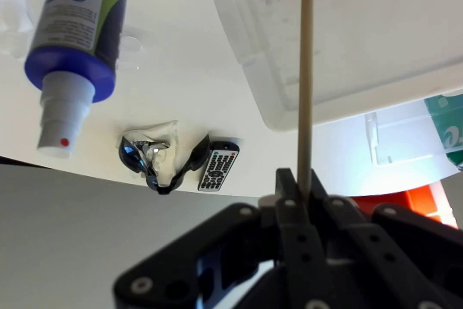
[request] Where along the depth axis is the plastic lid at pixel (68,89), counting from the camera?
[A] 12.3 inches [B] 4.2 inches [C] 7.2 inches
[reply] [C] 7.2 inches
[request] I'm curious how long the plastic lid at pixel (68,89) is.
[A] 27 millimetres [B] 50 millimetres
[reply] [B] 50 millimetres
